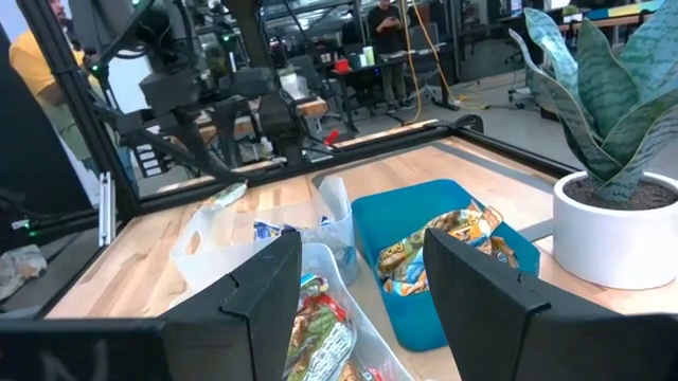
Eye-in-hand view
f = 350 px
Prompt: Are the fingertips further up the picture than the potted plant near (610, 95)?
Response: no

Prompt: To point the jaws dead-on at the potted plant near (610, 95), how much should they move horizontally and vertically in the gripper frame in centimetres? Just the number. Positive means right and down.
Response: [+20.3, -3.1]

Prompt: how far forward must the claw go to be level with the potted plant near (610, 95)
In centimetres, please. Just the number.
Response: 18.0

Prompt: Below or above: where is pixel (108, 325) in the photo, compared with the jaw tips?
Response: below

